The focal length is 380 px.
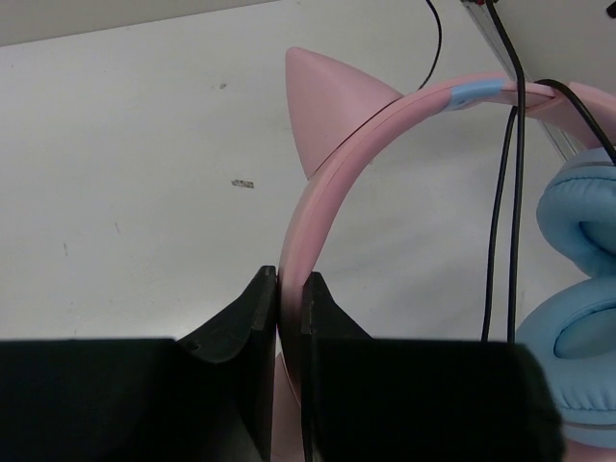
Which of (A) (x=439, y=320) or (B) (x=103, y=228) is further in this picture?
(A) (x=439, y=320)

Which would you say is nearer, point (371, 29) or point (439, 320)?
point (439, 320)

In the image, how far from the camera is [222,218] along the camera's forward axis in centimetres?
51.8

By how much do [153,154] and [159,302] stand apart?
0.21 meters

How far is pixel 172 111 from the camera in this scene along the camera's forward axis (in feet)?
1.82

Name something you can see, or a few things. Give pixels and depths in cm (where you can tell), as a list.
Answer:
- band [414, 111]
- pink cat-ear headband [332, 163]: 13.0 cm

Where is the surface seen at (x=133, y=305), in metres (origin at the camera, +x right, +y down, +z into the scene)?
(-0.215, 0.087, 0.462)

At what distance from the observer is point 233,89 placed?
58.5cm

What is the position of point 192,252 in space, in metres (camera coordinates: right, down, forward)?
(-0.151, 0.024, 0.497)

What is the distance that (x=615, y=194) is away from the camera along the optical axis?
0.485 feet

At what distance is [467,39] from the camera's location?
0.73 m

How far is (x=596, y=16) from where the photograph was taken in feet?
2.11

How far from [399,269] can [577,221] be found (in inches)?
15.14

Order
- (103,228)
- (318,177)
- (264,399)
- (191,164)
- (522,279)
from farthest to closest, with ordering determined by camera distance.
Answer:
(522,279), (191,164), (103,228), (318,177), (264,399)

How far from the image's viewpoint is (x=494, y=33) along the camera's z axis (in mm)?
759

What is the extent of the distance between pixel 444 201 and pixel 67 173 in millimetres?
544

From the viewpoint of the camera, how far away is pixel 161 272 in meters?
0.48

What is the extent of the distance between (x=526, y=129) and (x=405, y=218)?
32.3 centimetres
